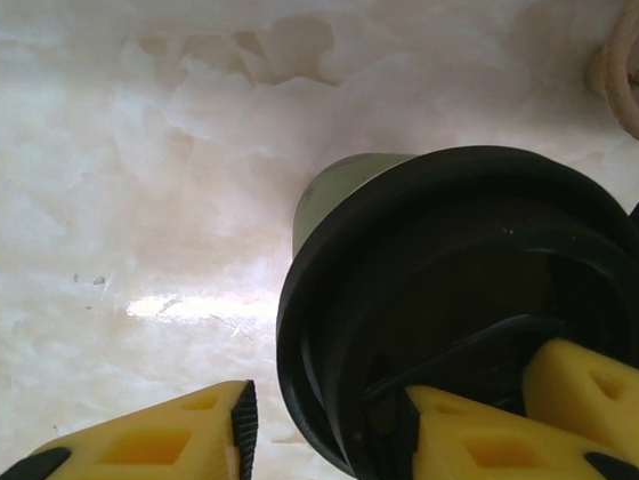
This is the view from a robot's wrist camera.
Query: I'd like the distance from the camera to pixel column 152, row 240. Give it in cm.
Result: Around 19.7 centimeters.
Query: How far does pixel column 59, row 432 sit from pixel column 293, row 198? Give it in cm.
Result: Around 16.2 centimeters.
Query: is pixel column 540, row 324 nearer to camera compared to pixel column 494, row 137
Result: Yes.
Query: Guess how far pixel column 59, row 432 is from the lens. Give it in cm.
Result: Around 21.8 centimeters.
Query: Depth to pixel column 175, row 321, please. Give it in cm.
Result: Around 21.0 centimeters.
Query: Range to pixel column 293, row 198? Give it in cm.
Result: Around 20.0 centimeters.
